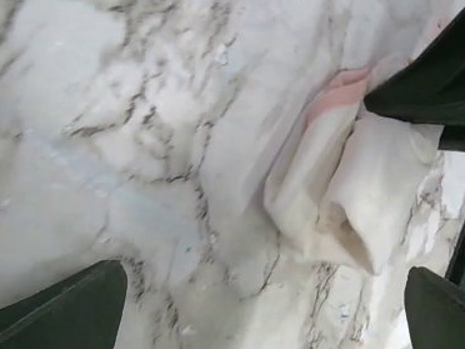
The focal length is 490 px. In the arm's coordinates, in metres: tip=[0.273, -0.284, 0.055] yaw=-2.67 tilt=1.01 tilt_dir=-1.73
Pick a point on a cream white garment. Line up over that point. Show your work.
Cream white garment: pixel (351, 168)
Where the gripper would land: (185, 260)
Error right in the picture ≈ 0.058 m
Error up in the picture ≈ 0.034 m
Picture right, in the arm's axes = (cos(yaw), sin(yaw)) = (cos(-2.67), sin(-2.67)) = (-0.891, -0.454)
Picture up, in the arm's axes = (-sin(yaw), cos(yaw)) = (0.454, -0.891)
Move = error right × picture right + error up × picture up = 0.058 × (-0.891, -0.454) + 0.034 × (0.454, -0.891) = (-0.036, -0.057) m
Target = tip + move = (0.273, -0.284) + (-0.036, -0.057) = (0.237, -0.341) m
Length of the move = √((-0.036)² + (-0.057)²) = 0.067 m
Lined up already (within 0.02 m)? 0.067 ≥ 0.02, so no
